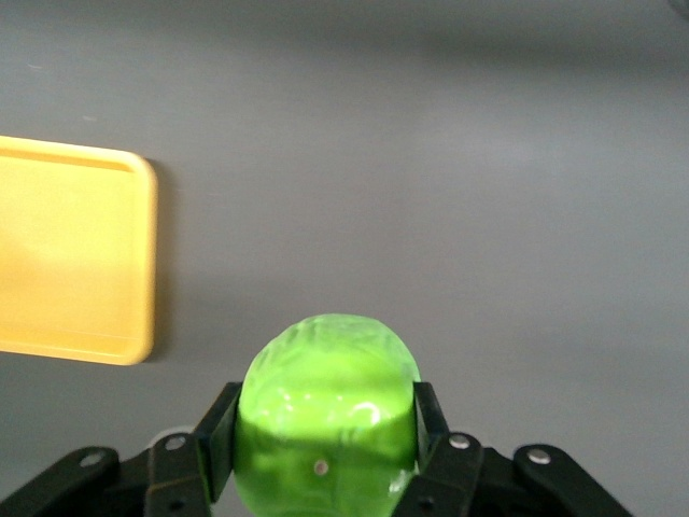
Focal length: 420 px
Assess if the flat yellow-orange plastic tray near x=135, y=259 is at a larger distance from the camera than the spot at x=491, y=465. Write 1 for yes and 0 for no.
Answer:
1
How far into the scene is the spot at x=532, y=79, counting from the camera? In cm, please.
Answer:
47.6 centimeters.
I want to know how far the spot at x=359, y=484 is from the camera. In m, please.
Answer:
I'd estimate 0.137 meters.
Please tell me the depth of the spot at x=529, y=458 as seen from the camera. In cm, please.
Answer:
I'd estimate 10.5 centimeters.
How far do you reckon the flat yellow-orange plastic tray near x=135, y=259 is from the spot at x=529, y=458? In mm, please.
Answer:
499 millimeters
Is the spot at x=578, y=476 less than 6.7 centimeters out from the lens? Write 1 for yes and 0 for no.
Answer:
0
